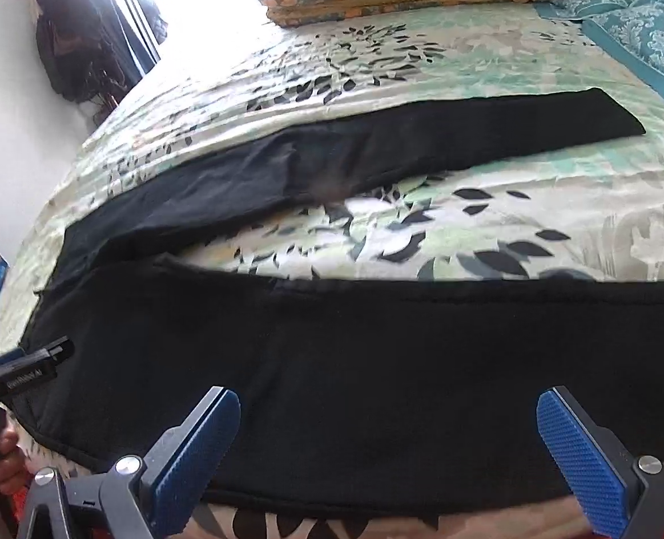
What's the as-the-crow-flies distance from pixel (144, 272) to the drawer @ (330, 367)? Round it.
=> I can't tell, because I don't see any drawer.
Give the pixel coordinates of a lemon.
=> I can't see the lemon here.
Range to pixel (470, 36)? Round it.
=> Maybe 60 centimetres.
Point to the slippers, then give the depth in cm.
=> I don't see the slippers anywhere in the frame.
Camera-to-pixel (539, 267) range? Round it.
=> It's 24 centimetres away.
